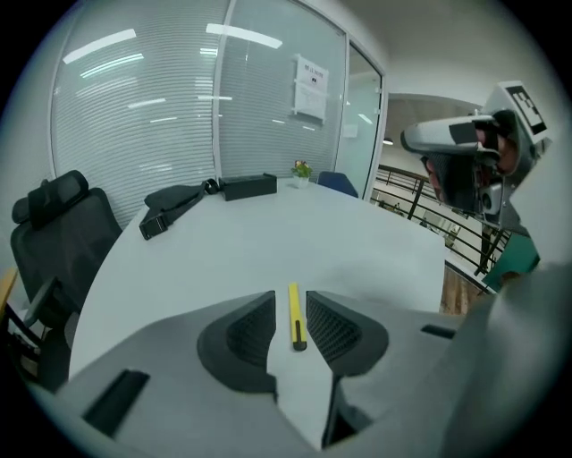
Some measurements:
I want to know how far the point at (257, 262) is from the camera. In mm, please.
242mm or so.
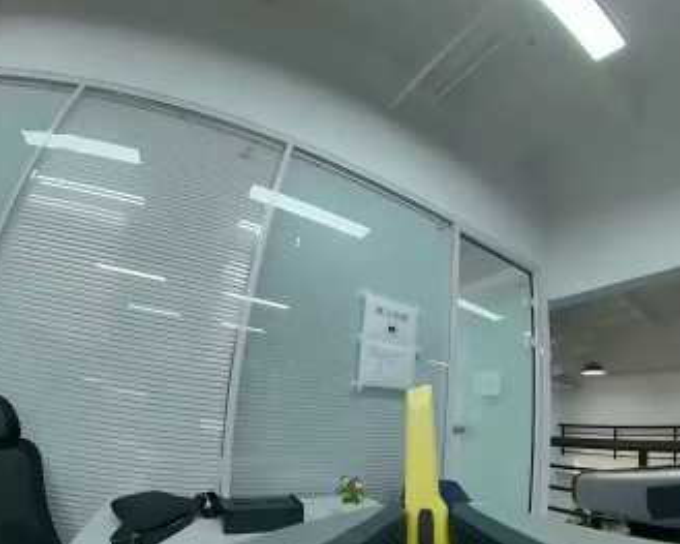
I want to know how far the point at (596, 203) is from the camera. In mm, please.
2005mm or so.
